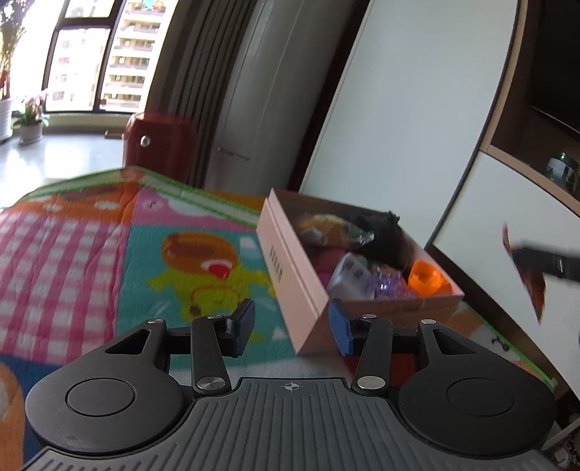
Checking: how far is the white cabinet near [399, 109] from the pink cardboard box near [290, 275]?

About 0.457 meters.

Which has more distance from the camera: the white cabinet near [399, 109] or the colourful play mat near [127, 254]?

The white cabinet.

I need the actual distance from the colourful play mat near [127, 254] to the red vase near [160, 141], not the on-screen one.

About 0.591 meters.

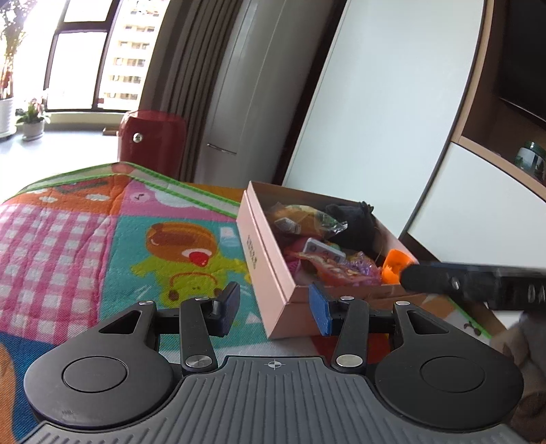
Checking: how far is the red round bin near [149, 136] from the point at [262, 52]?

About 0.469 meters.

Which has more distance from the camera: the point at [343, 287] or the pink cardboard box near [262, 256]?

The pink cardboard box near [262, 256].

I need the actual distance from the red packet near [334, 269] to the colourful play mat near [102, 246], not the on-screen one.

About 0.247 meters.

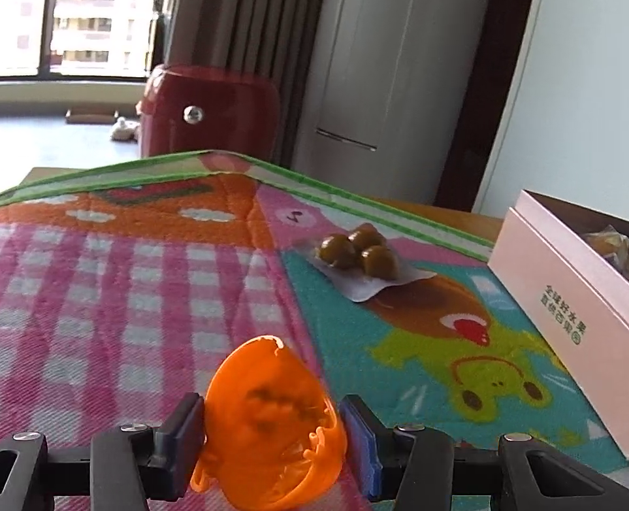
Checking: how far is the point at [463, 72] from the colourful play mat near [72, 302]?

About 0.937 meters.

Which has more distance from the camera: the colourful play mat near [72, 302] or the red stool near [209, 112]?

The red stool.

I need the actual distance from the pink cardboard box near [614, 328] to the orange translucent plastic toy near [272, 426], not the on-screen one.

About 0.194 meters.

